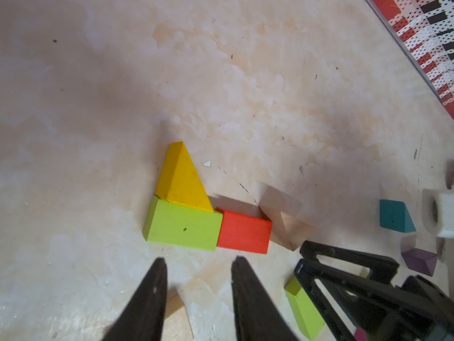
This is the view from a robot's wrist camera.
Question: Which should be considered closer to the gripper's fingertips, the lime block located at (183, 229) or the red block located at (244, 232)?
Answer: lime block

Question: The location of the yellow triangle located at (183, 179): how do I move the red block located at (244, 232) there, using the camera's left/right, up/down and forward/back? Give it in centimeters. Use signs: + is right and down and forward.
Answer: (-5.3, -5.1, -4.1)

